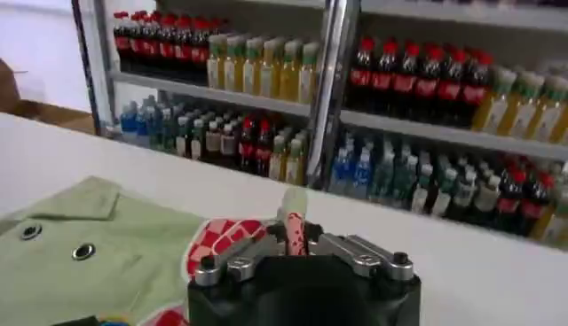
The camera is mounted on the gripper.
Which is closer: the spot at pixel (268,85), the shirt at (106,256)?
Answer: the shirt at (106,256)
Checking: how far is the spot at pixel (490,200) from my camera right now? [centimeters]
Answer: roughly 99.3 centimeters
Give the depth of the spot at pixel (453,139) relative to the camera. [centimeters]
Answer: roughly 95.9 centimeters
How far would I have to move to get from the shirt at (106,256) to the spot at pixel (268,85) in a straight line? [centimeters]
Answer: roughly 93.6 centimeters
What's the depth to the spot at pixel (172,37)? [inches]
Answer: roughly 44.8 inches
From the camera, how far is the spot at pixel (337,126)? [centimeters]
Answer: roughly 105.4 centimeters
